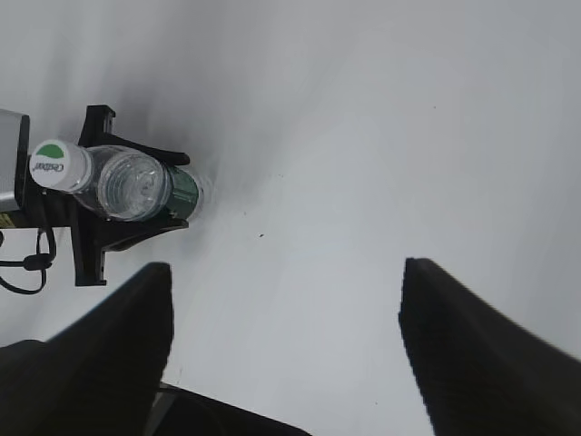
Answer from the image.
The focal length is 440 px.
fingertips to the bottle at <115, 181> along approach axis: 20.6 centimeters
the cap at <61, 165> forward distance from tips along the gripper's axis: 16.9 centimeters
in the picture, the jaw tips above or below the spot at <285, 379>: above
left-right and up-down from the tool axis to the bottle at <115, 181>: 12.2 centimeters to the left and 4.8 centimeters down
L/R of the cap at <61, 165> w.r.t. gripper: left
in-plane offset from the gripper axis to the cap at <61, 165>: 13.9 centimeters to the left and 2.3 centimeters down
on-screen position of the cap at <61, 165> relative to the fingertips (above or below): above
